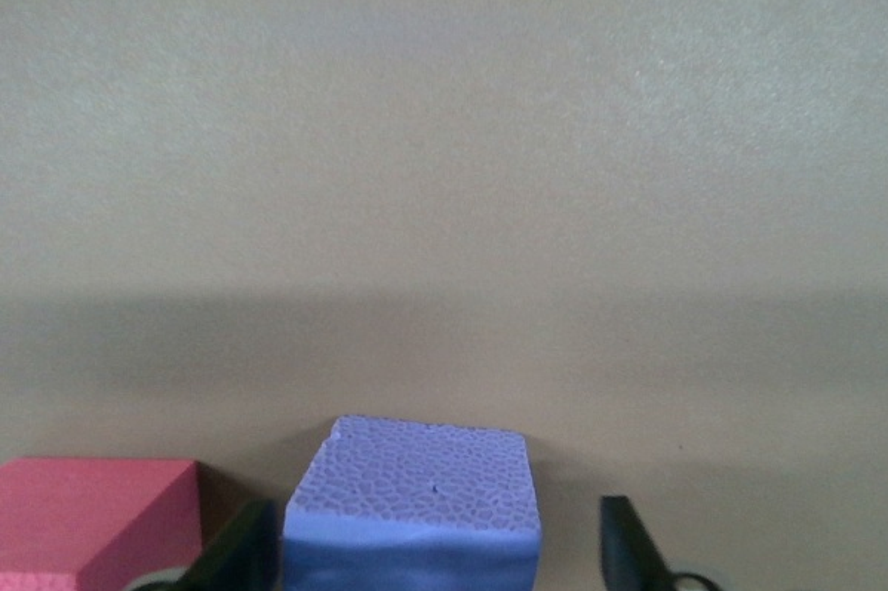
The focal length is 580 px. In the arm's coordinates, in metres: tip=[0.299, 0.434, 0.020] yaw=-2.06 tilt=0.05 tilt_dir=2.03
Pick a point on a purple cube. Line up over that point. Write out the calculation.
Purple cube: at (412, 532)
Going straight down, the gripper lands at: (440, 507)
Offset right in the picture: about -0.003 m
Offset up in the picture: about 0.013 m, after correcting for the viewing angle (in raw pixels, the point is below the landing spot)
Picture right, in the arm's axes = (cos(yaw), sin(yaw)) = (cos(-2.06), sin(-2.06)) = (-0.470, -0.883)
Picture up, in the arm's axes = (-sin(yaw), cos(yaw)) = (0.883, -0.470)
Move = offset right * picture right + offset up * picture up = -0.003 * (-0.470, -0.883) + 0.013 * (0.883, -0.470) = (0.013, -0.003) m
Target = tip + move = (0.299, 0.434) + (0.013, -0.003) = (0.312, 0.431) m
Distance to move = sqrt(0.013^2 + (-0.003)^2) = 0.013 m
Lined up before moving (within 0.02 m)? 0.013 < 0.02, so yes
